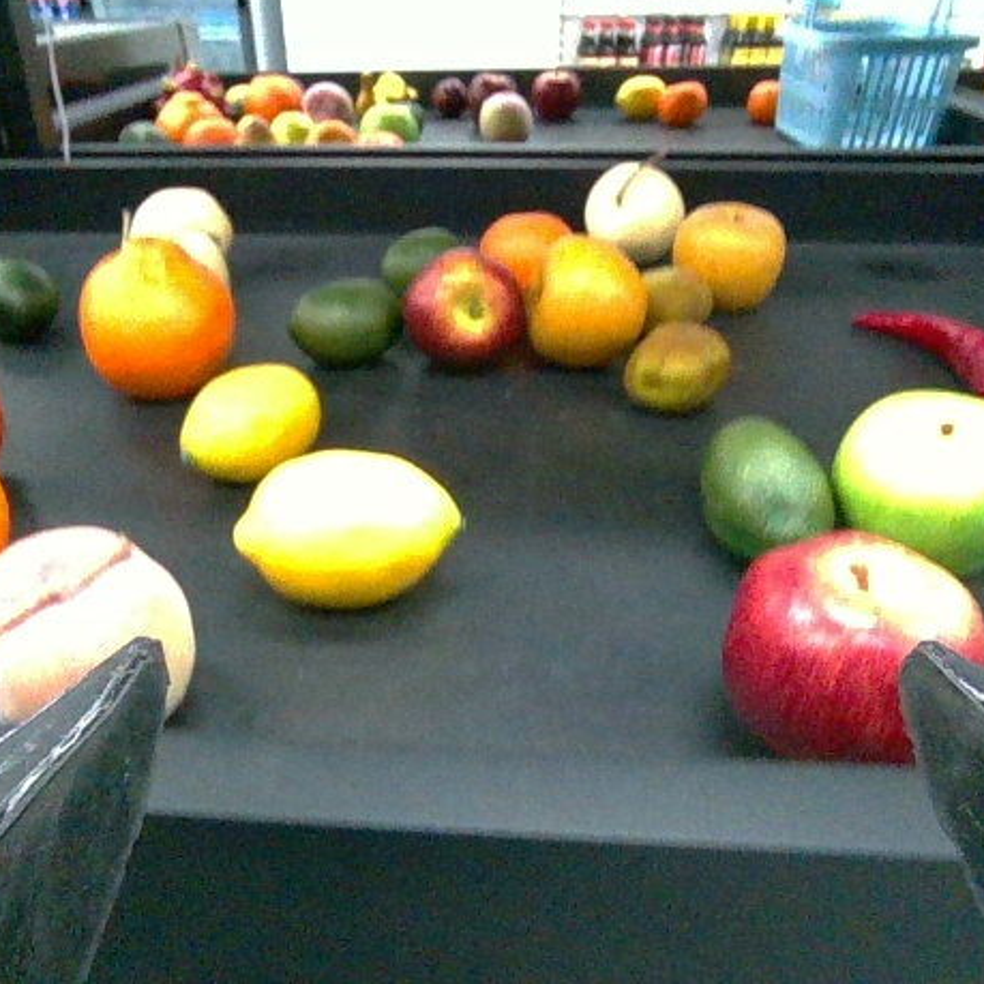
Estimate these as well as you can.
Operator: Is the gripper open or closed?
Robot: The gripper is open, with its two fingers wide apart.
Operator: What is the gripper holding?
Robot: The gripper isn't holding anything, though its fingertips overlap a pale peach-like fruit and a red apple in the view.
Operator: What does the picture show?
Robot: An open gripper faces a dark shelf scattered with fruit such as lemons, apples and oranges, plus a red chili pepper, with more fruit, a light blue basket and rows of bottles in the background.
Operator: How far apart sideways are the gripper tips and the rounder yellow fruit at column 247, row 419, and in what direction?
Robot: left: 12.0 centimeters
